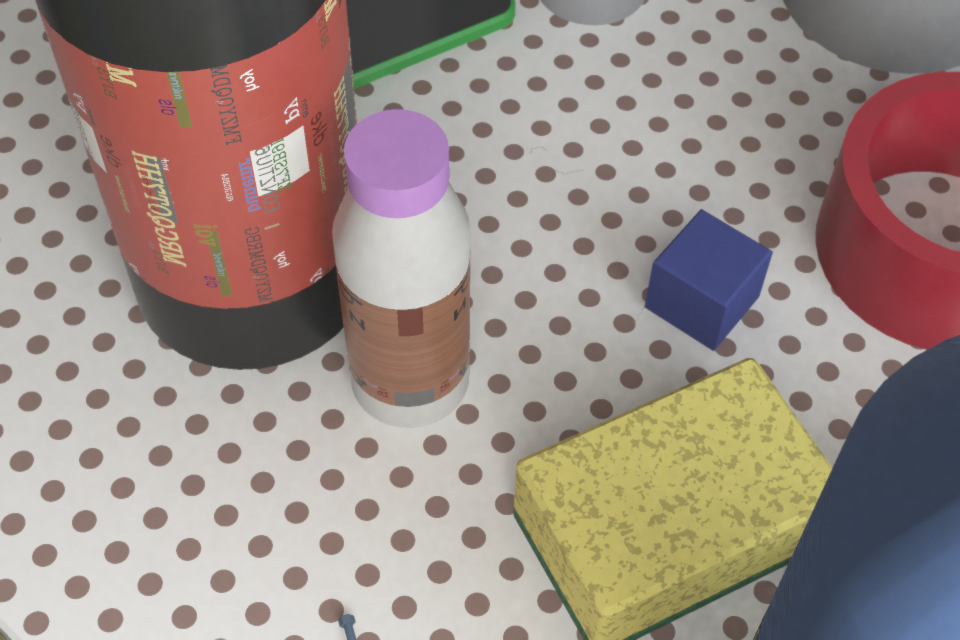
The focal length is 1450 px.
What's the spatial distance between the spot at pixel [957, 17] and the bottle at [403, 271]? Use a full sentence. In the real scene, the spot at pixel [957, 17] and the bottle at [403, 271] are separated by 27.8 cm, point to point.
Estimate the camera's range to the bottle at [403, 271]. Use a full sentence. From the lens, the bottle at [403, 271] is about 43.3 cm away.
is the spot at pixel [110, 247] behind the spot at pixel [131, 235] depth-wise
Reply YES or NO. YES
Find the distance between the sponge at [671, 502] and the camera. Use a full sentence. The camera sees the sponge at [671, 502] at a depth of 45.2 cm.
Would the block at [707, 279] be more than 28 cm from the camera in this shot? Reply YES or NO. YES
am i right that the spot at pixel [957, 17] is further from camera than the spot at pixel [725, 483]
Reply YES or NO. YES
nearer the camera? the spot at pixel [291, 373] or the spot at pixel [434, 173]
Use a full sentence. Between the spot at pixel [291, 373] and the spot at pixel [434, 173], the one that comes first in depth is the spot at pixel [434, 173].
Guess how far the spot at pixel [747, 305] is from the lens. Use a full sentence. In camera coordinates, the spot at pixel [747, 305] has a depth of 53.1 cm.
